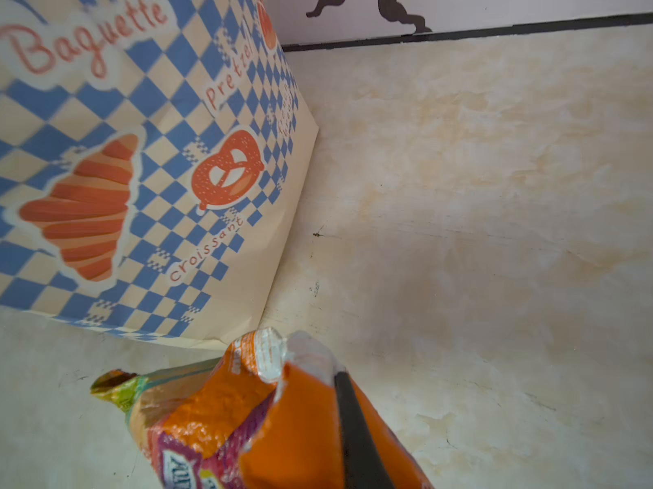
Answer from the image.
The blue-and-white checked paper bag at pixel (110,126) is at a depth of 11.3cm.
The estimated depth of the point at (510,94) from the camera is 30.9cm.
In camera coordinates, the point at (462,212) has a depth of 27.8cm.
Checking the point at (613,185) against the point at (290,369), the farther from the camera turns out to be the point at (613,185).
The Euclidean distance from the blue-and-white checked paper bag at pixel (110,126) to the point at (462,212) measures 28.2cm.
